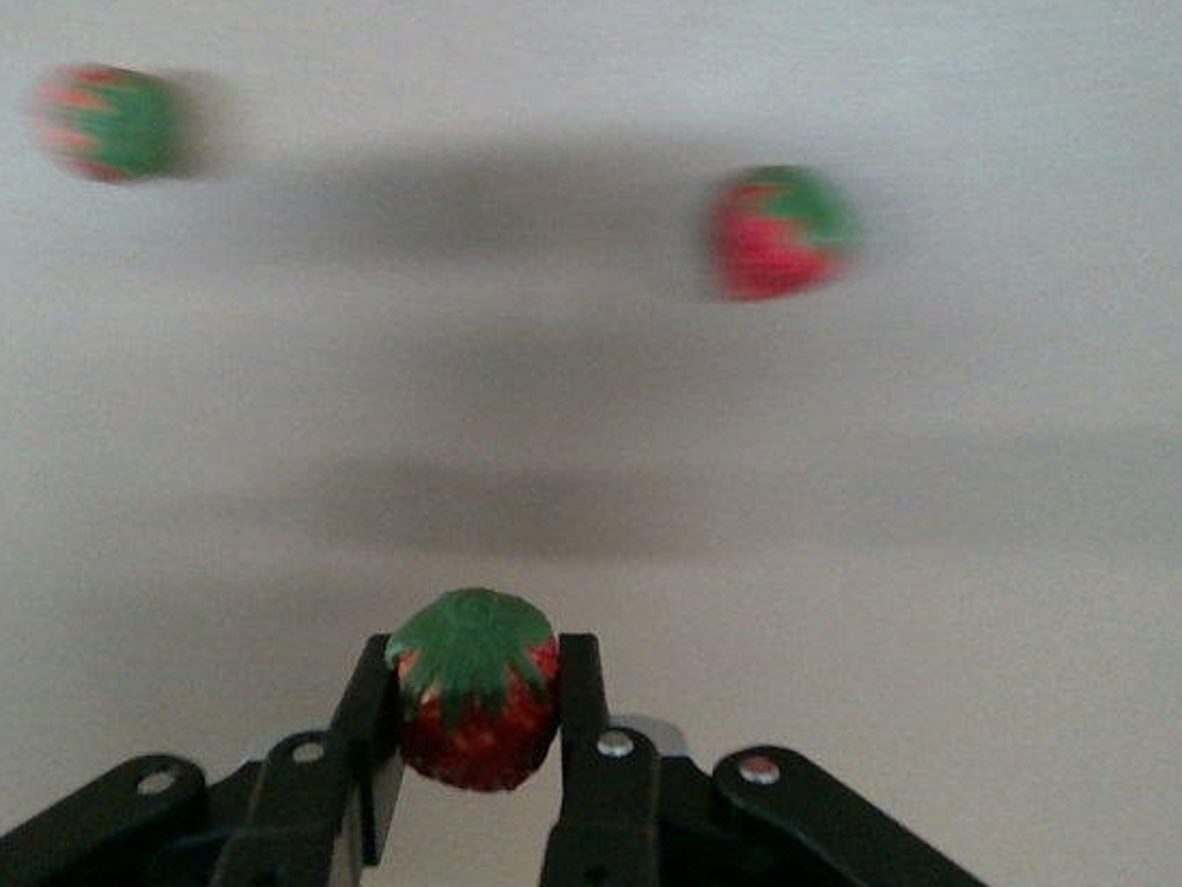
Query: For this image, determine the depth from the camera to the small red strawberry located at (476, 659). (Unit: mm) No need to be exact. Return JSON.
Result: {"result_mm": 139}
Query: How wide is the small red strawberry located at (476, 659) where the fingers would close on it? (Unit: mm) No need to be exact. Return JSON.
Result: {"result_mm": 26}
